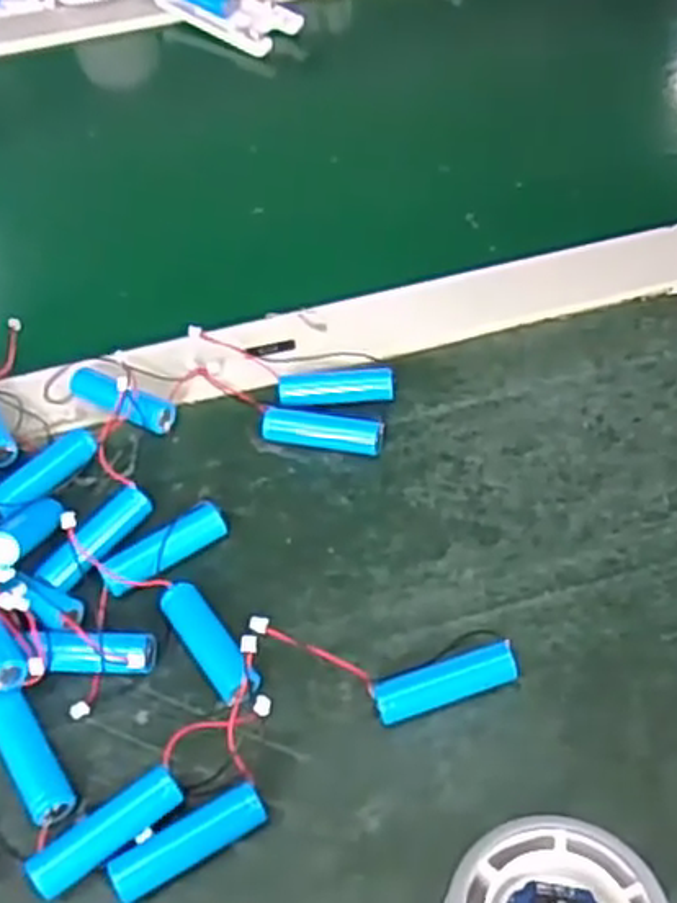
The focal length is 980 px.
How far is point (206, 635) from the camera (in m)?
0.35
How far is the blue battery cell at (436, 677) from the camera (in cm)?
34.7
